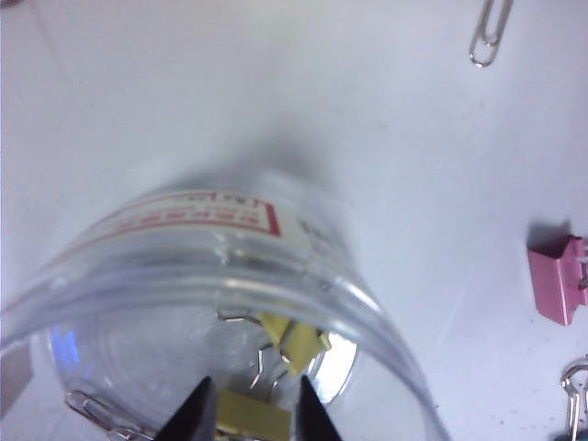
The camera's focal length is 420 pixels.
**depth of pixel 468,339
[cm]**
Around 14.7 centimeters

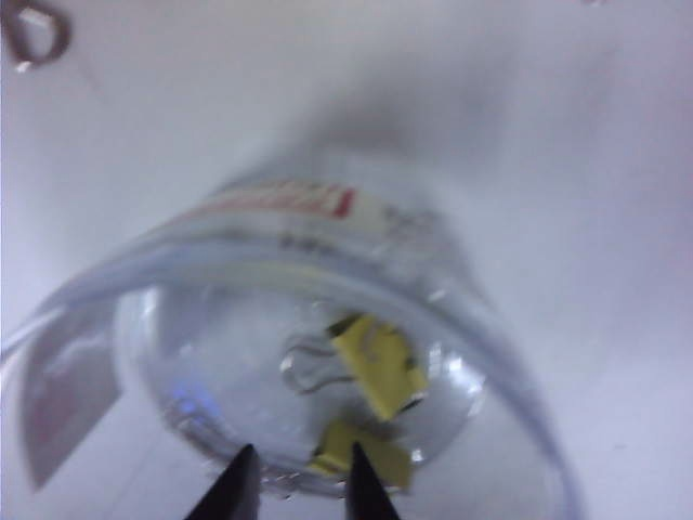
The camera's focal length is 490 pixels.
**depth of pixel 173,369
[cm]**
Around 14.3 centimeters

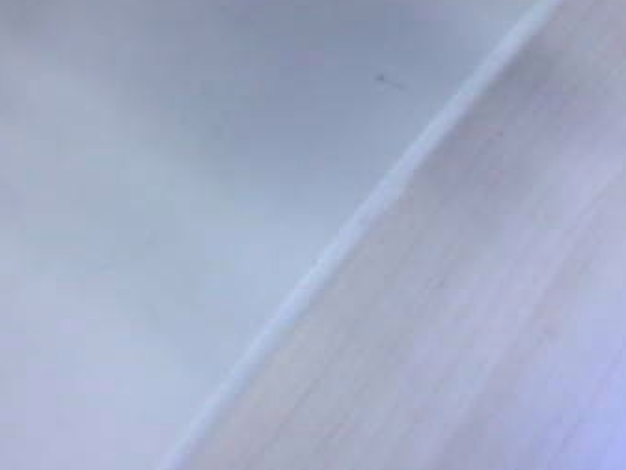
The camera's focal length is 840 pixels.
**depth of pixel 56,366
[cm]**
Around 25.1 centimeters

